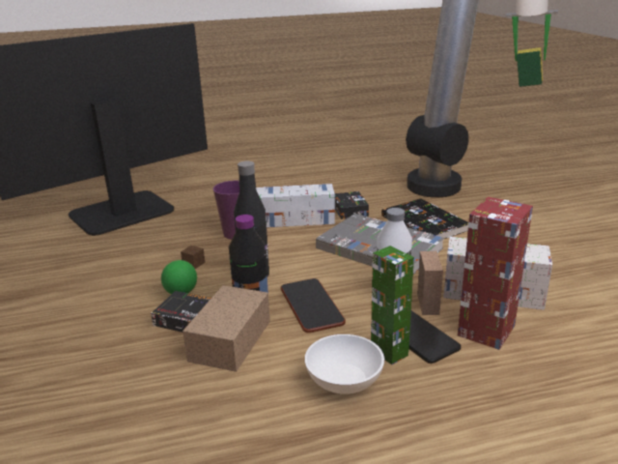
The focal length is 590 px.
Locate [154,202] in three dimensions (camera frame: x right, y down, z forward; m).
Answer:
(-0.389, -0.074, 1.496)

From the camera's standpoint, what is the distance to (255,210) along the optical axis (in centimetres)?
109.4

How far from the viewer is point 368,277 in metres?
1.15

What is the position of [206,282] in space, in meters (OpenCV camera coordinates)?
(-0.200, 0.099, 1.154)

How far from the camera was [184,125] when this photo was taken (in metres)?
1.49

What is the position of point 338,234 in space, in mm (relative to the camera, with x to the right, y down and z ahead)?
(63, 5, 1272)

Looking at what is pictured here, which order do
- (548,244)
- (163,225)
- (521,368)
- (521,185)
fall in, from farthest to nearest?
(521,185)
(163,225)
(548,244)
(521,368)

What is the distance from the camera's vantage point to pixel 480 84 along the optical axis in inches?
103.32

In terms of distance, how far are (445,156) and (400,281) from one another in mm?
680

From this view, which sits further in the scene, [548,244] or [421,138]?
[421,138]

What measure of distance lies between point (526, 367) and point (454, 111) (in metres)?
0.73

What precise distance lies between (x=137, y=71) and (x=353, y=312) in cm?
77.0

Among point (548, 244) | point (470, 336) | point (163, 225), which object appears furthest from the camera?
point (163, 225)

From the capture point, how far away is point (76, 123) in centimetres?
132.1

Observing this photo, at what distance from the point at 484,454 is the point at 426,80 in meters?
2.23

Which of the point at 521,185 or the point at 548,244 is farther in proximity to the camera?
the point at 521,185

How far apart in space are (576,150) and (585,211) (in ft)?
1.54

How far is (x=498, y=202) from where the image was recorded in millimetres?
913

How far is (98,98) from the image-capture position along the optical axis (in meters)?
1.33

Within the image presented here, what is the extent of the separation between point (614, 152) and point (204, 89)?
171.6 centimetres

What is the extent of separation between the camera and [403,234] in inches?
40.10

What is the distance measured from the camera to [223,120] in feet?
7.25

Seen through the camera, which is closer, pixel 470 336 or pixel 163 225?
pixel 470 336
